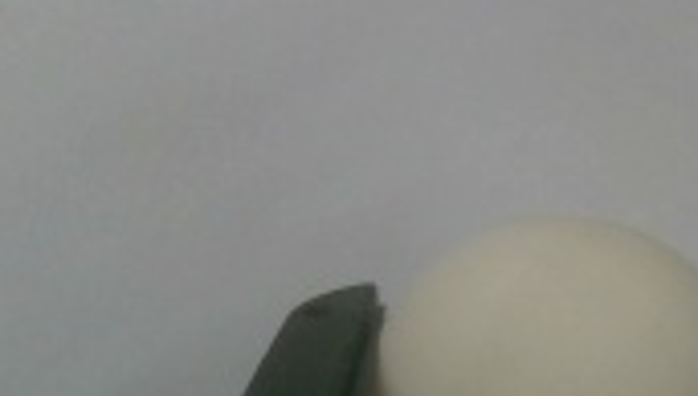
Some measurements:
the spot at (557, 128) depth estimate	18.3 cm
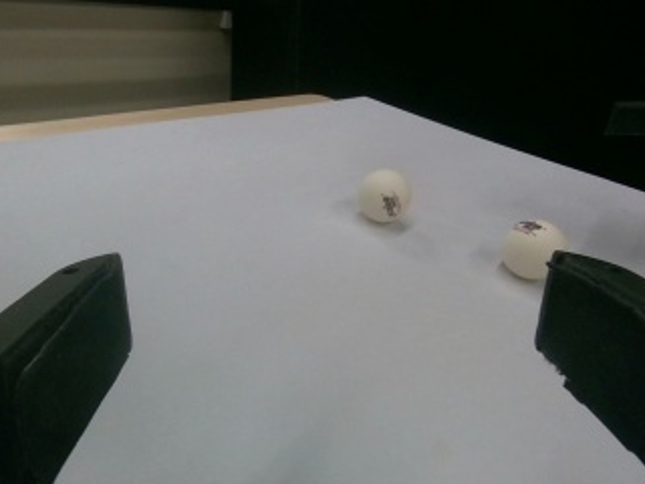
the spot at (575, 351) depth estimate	8.0 cm
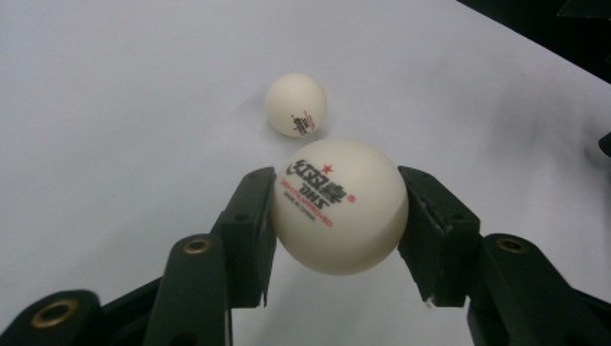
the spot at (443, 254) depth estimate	6.3 cm
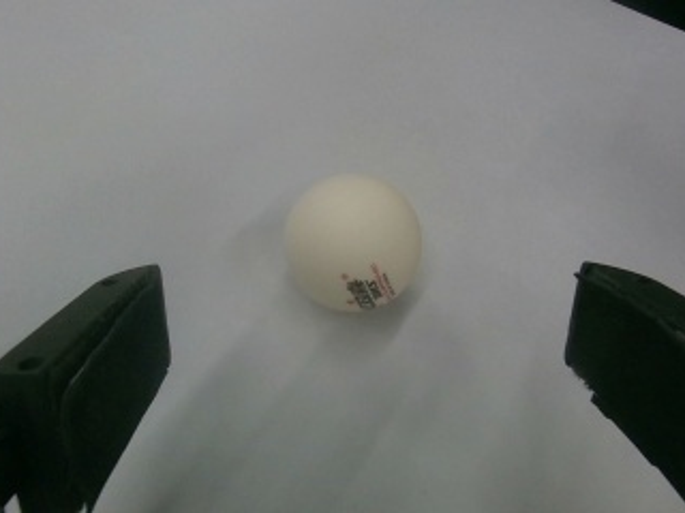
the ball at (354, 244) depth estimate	12.0 cm
